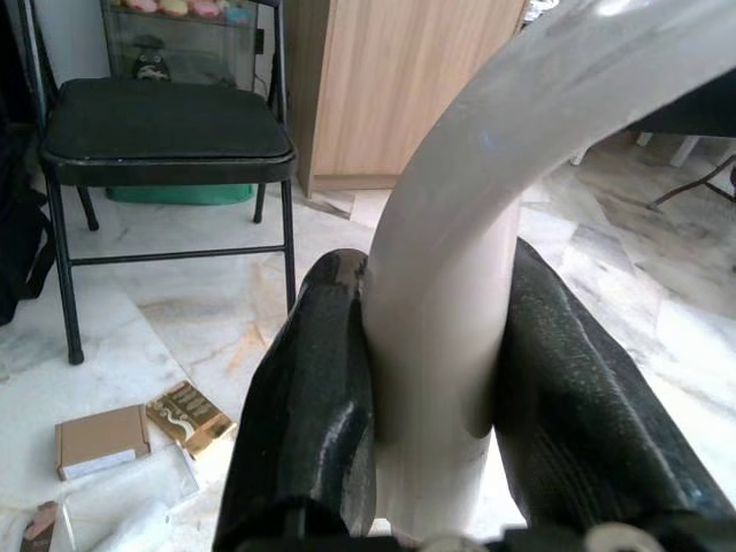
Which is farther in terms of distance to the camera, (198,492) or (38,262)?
(38,262)

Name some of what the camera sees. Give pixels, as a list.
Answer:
- cream dustpan handle [454, 242]

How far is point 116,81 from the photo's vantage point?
2.841 ft

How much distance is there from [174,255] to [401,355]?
0.874 m

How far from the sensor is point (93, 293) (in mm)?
949

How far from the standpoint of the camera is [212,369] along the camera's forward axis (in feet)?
2.870

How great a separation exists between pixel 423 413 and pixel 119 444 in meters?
0.798

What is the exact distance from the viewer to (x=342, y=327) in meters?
0.064

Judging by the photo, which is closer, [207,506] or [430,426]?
[430,426]

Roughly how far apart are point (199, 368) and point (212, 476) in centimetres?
21.6

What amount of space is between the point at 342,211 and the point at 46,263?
2.440ft

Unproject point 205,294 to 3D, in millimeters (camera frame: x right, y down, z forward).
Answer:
(-373, 56, 1010)

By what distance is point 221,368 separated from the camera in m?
0.881

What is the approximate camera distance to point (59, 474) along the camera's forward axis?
0.677 meters

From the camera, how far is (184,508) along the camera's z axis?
26.89 inches

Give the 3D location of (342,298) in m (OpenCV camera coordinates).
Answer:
(-0.005, 0.004, 0.069)

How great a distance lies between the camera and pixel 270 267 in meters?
1.120

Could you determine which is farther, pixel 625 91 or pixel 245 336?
pixel 245 336
